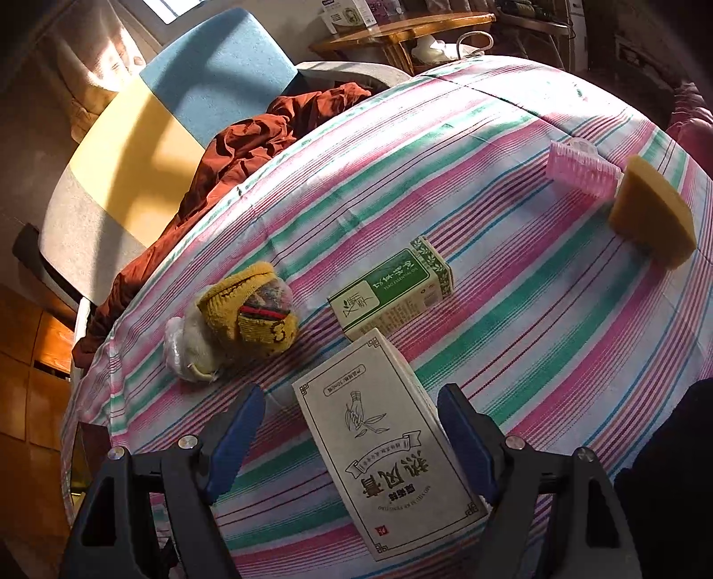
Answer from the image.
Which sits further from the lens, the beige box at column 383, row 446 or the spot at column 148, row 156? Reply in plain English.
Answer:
The spot at column 148, row 156, it's more distant.
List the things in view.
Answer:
White box, green and white box, knitted bundle, pink plastic item, yellow block, striped cloth, chair, gripper
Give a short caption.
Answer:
A gripper reaches around a white box on a striped cloth with other small items nearby.
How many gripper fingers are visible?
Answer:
There are two gripper fingers visible.
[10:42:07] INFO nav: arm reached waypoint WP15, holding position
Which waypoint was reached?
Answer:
The arm reached waypoint WP15.
